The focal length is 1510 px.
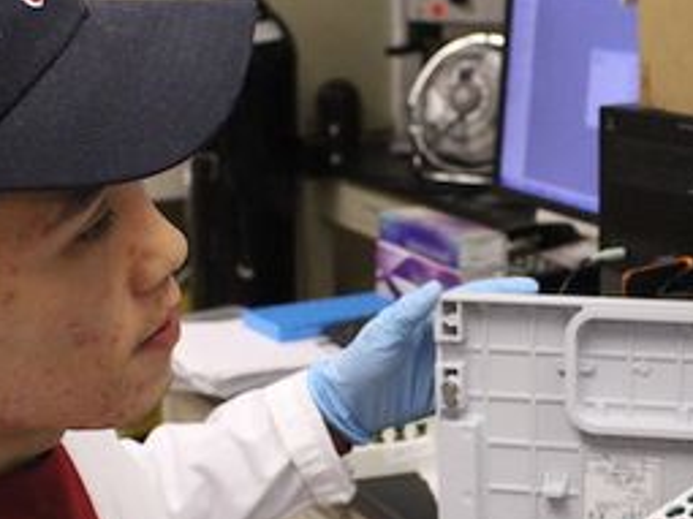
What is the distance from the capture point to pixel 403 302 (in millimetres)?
1460

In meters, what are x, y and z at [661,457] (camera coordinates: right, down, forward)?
(0.27, 0.17, 1.27)

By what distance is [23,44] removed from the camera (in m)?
0.90

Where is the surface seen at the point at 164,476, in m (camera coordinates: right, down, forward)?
(-0.17, 0.20, 1.42)

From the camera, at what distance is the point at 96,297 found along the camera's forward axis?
952 millimetres

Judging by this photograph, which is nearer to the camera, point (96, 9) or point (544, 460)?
point (96, 9)

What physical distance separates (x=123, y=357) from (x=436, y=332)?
39 cm

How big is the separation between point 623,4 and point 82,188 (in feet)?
4.30

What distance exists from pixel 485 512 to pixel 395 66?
2.31 meters

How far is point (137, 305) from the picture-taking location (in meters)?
0.99

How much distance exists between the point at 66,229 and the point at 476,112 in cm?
191

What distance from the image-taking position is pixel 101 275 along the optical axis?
0.95 m

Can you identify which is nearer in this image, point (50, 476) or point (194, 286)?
point (50, 476)

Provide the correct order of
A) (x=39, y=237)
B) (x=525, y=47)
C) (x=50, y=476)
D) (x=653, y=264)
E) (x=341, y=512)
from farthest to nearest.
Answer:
(x=525, y=47) → (x=341, y=512) → (x=653, y=264) → (x=50, y=476) → (x=39, y=237)

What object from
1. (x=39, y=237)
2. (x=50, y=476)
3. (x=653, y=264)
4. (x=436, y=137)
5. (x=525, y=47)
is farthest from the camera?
(x=436, y=137)

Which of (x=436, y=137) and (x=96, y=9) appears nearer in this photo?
(x=96, y=9)

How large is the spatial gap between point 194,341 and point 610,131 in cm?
80

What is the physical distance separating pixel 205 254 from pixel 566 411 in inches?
80.5

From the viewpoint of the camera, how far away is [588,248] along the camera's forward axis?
2.24m

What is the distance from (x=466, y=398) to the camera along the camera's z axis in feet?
4.28

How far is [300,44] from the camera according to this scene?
3497 mm

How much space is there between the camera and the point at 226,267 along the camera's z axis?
3243 millimetres

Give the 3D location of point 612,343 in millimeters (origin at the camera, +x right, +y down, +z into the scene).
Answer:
(226, 71, 1264)
